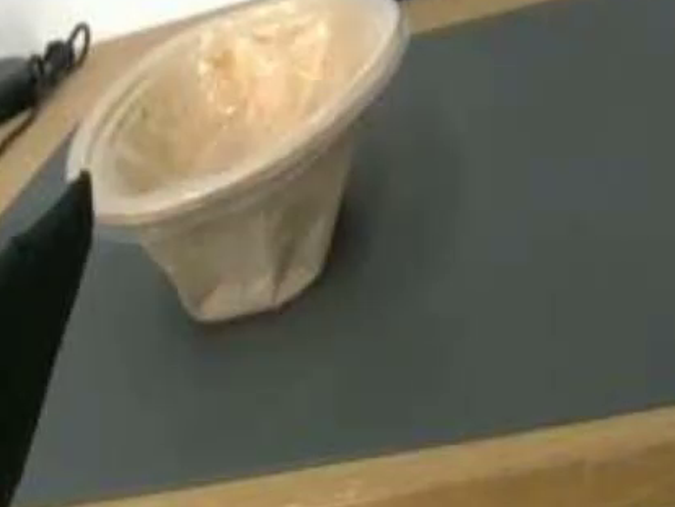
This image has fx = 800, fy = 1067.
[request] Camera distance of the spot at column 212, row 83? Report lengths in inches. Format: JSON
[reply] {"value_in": 17.1}
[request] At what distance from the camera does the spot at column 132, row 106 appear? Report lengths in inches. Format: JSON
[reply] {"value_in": 15.4}
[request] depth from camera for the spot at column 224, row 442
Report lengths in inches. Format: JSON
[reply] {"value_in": 11.8}
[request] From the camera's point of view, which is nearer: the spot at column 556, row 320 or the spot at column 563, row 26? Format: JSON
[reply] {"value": "spot at column 556, row 320"}
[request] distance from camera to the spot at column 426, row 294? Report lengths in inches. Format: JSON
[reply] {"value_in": 13.3}
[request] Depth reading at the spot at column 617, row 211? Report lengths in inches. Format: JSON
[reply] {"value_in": 13.7}
